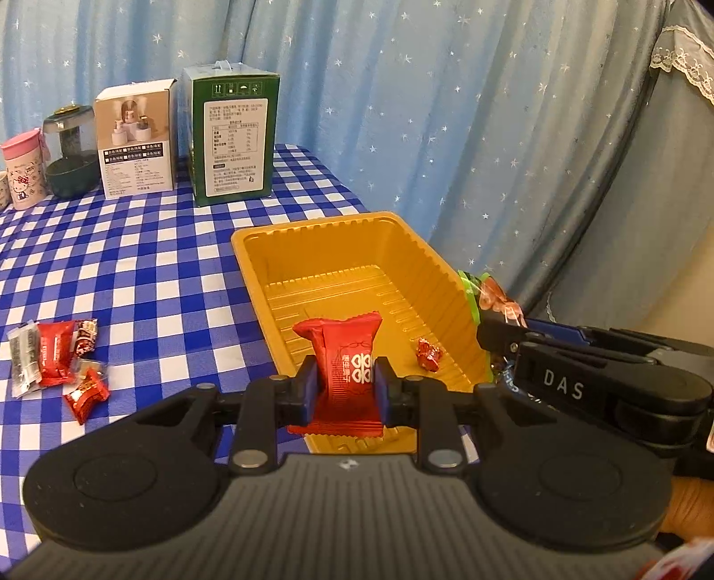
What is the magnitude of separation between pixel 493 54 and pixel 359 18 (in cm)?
38.7

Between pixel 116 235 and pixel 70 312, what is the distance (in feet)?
0.494

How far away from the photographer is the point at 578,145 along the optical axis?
0.809m

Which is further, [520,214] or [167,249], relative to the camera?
[520,214]

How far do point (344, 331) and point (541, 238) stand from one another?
1.183 meters

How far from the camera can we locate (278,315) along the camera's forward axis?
1.160 feet

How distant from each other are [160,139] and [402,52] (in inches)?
23.13

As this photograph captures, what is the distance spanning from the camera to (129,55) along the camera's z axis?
537mm

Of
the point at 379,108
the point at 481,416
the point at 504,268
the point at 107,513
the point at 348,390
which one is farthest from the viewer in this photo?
the point at 504,268

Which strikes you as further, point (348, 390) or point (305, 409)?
point (348, 390)

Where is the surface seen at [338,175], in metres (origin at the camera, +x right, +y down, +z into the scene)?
(-0.027, -0.294, 0.887)

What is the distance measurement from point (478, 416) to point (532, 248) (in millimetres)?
1191

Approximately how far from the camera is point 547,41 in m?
0.618

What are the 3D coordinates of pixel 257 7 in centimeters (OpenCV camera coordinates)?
(-20.4, -61.7, 53.8)

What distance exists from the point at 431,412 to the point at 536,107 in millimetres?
1012

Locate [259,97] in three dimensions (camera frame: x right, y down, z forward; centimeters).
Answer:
(-12.7, -26.6, 41.7)

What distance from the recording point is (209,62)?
0.558 meters

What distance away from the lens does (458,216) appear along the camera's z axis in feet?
3.409

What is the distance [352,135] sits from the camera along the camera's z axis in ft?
2.687

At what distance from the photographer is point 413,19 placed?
0.602 m

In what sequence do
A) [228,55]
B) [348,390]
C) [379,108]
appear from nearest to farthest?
[348,390], [228,55], [379,108]

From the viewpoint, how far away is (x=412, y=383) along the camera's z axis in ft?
0.332

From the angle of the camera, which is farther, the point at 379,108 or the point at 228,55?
the point at 379,108
